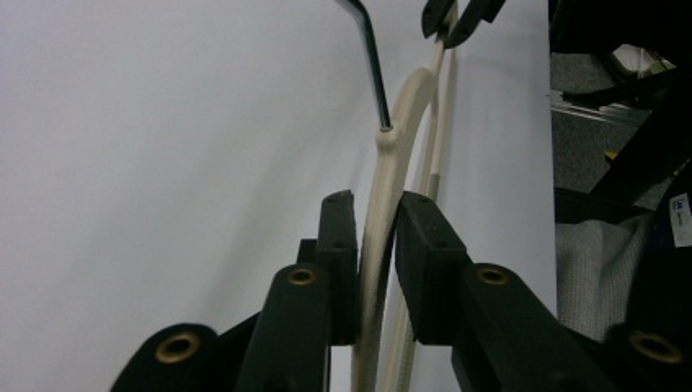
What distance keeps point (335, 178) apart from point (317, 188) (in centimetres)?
1.4

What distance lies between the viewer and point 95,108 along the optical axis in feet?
0.812

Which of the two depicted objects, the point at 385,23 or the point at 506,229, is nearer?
the point at 506,229

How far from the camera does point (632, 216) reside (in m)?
0.347

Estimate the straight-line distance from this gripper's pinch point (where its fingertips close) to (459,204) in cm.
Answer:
13.2

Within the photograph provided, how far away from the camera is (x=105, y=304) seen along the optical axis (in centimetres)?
18.5

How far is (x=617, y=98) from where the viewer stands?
3.469ft

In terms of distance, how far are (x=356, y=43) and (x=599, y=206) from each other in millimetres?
286

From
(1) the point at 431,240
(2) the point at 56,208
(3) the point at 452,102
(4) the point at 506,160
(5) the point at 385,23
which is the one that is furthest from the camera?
(5) the point at 385,23

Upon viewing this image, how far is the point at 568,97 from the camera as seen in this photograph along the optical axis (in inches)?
47.66

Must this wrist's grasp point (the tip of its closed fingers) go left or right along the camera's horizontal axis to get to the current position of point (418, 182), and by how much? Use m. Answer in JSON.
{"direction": "right", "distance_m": 0.039}

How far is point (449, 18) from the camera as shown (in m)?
0.177

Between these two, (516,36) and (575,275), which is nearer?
(575,275)

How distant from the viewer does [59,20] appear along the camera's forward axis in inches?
11.32

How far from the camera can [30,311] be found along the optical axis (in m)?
0.181

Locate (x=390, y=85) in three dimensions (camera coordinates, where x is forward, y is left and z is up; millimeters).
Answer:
(277, -35, 86)

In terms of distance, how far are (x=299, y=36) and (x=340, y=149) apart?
12.2cm

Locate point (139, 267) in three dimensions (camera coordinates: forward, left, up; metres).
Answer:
(0.196, 0.115, -0.039)

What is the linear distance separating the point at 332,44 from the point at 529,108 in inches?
6.58

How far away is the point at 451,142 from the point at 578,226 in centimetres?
14.4

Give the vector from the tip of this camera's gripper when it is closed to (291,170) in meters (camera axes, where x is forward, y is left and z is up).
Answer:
(0.119, 0.045, 0.024)

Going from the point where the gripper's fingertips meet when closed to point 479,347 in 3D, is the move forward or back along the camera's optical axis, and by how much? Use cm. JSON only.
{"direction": "back", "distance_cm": 4.8}

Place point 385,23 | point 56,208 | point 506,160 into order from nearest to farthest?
1. point 56,208
2. point 506,160
3. point 385,23

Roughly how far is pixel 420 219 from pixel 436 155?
0.559 ft

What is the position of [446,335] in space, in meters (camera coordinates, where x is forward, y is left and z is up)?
(0.078, -0.022, -0.031)

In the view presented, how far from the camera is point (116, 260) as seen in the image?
0.644 ft

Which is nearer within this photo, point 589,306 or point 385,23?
point 589,306
